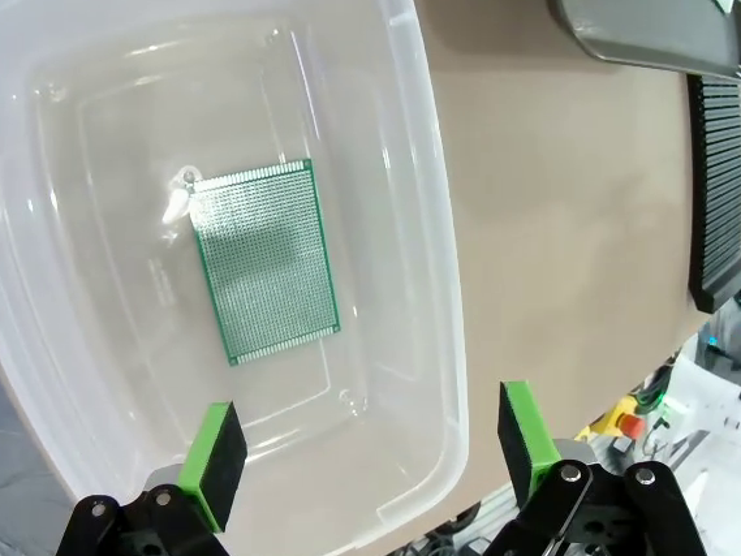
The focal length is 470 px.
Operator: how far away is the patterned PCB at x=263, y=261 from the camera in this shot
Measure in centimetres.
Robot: About 29.5 centimetres.
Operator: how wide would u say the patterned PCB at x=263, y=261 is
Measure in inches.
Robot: Around 3.2 inches across.
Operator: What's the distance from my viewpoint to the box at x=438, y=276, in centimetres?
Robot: Close to 24.7 centimetres.
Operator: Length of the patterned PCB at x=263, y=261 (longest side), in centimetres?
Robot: I'd guess 12.1 centimetres.
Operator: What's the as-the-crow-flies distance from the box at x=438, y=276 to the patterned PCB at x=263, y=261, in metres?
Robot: It comes to 0.113 metres.
